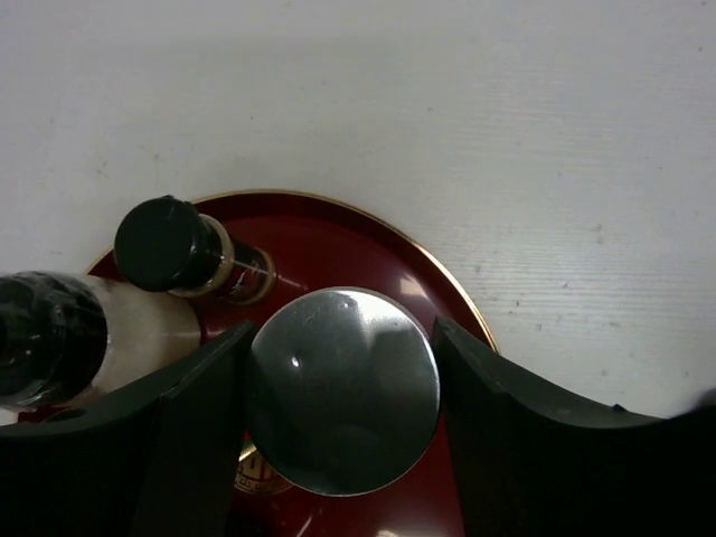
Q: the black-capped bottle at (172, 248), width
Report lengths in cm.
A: 3.8 cm.
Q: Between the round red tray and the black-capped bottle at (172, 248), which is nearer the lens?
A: The black-capped bottle.
